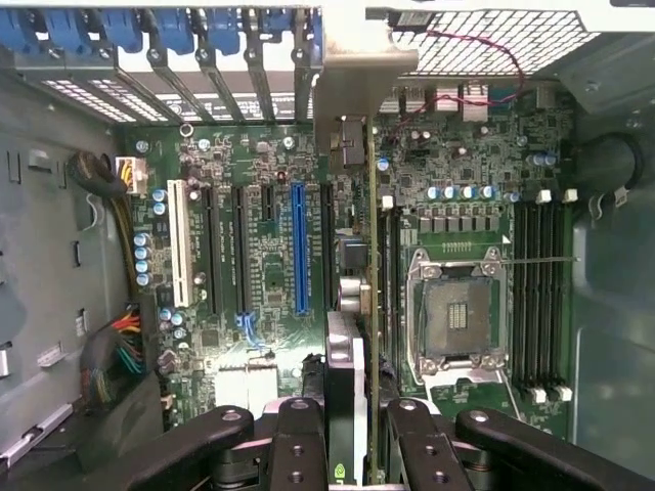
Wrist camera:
Prompt: What's the distance from my viewpoint to the motherboard at (266, 256)? A rough figure will do.
Response: 29 centimetres

Prompt: How far is the spot at pixel (601, 345) to the spot at pixel (512, 371)? A rough figure will do.
Response: 6 centimetres

Prompt: How far does the camera sit from the CPU socket? A rough figure will do.
Response: 30 centimetres

Prompt: Does this frame include the gpu?
Response: yep

Prompt: Estimate depth: the spot at pixel (72, 252). A rough figure will do.
Response: 22 centimetres

